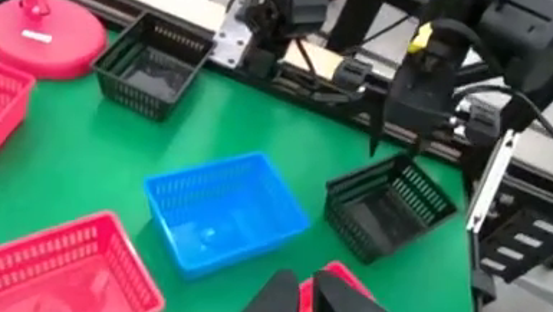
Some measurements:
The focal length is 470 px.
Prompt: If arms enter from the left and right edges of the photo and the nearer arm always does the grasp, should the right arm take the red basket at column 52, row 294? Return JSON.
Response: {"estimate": "no"}

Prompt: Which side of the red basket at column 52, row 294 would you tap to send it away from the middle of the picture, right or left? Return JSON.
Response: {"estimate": "right"}

